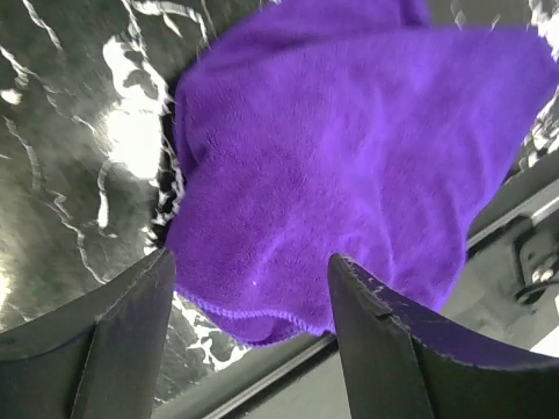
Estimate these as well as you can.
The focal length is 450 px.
### How far back from the lens is the point at (x=23, y=327) in mm?
Approx. 82 millimeters

### How far back from the lens is the point at (x=307, y=170) in mm?
Approx. 255 millimeters

### How far back from the lens is the point at (x=274, y=389) in mm?
Approx. 310 millimeters

### How far back from the lens is the point at (x=434, y=0) in mm?
Approx. 318 millimeters

